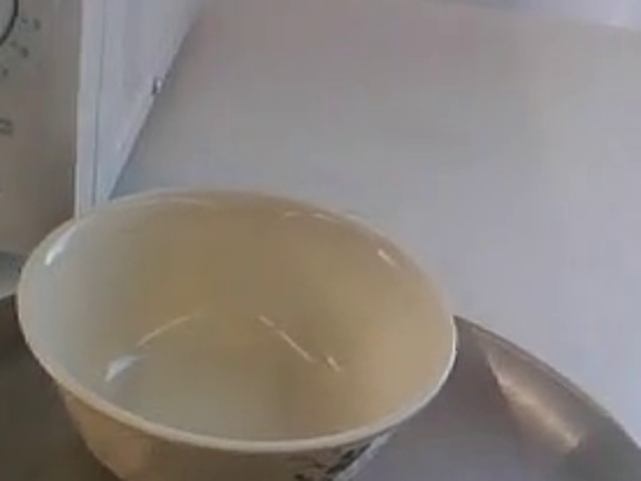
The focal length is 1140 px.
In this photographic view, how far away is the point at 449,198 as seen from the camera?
53.6cm

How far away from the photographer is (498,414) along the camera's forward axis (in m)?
0.393

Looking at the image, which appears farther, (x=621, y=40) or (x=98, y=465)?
(x=621, y=40)

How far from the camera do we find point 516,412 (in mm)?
394

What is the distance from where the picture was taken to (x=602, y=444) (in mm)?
382

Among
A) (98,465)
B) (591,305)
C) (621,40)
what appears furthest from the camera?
(621,40)

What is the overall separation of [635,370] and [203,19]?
346 mm

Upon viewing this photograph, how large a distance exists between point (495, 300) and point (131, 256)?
0.524 feet

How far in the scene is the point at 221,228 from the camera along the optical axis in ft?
1.310

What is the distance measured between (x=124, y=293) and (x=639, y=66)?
1.396ft

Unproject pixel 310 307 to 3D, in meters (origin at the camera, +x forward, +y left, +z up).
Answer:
(0.401, 0.004, -0.024)

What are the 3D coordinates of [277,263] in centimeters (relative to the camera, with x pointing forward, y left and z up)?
(40.3, 1.5, -0.8)

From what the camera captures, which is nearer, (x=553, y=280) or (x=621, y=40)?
(x=553, y=280)

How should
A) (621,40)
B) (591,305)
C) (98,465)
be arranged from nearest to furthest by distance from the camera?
(98,465), (591,305), (621,40)

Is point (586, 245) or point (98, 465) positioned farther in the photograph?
point (586, 245)

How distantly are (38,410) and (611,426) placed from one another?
0.189 meters

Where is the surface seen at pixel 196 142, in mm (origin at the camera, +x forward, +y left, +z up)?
(545, 59, 46)

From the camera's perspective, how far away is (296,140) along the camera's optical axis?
562mm

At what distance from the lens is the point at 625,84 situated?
0.678 m

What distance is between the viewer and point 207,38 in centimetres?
65.1

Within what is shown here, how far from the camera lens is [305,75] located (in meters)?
0.628

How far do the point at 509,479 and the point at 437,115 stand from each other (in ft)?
0.915

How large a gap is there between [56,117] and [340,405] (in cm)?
13.6
